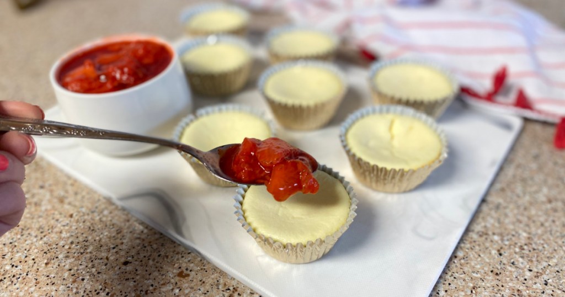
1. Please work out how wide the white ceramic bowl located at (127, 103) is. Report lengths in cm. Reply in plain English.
Best guess: 9.0 centimeters.
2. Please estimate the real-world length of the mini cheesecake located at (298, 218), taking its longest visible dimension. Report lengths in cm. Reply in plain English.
Estimated 6.6 centimeters.
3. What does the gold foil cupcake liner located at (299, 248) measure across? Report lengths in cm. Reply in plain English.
5.8 centimeters, roughly.
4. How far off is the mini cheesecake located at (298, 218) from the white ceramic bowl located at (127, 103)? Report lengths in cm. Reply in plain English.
roughly 14.0 centimeters
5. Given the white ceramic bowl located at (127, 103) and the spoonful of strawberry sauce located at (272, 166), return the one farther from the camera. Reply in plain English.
It's the white ceramic bowl.
